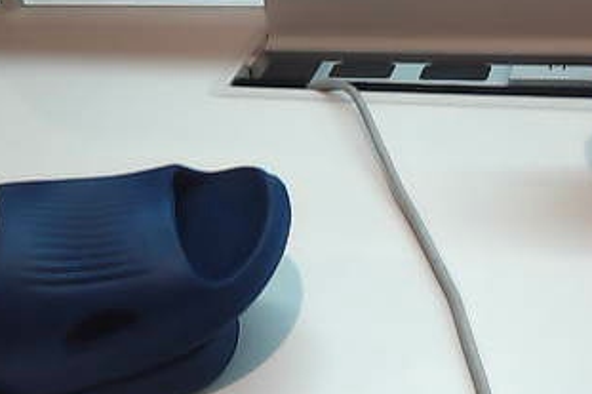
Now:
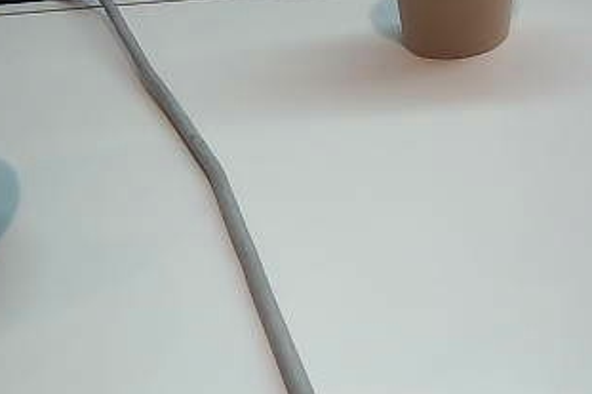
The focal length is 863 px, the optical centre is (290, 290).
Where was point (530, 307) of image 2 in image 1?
out of view
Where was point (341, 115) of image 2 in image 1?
[556, 254]
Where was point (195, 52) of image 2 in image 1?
[434, 166]
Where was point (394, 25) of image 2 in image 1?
out of view
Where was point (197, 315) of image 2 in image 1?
out of view
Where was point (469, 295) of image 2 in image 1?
out of view
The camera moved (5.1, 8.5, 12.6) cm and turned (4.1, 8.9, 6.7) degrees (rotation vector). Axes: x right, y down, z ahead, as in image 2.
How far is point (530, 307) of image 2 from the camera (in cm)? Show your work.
Match in image 1: out of view, so can't triangulate
Depth by eye ≈ 28.6 cm
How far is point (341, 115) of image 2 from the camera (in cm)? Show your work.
Match in image 1: (556, 254)
Lens distortion: small
Without the rotation = (556, 254) rotated by (-4.1, -8.9, -6.7) degrees = (413, 294)
Disparity in y = 294 - 115 = 179 px
Pixels from centre = 294 - 290 = 4 px
Depth = (focal length * move down - pixels from centre * move ahead) / disparity = (863 * 8.5 - 4 * 12.6) / 179 = (7335.5 - 50.4) / 179 = 7285.1 / 179 = 40.7 cm
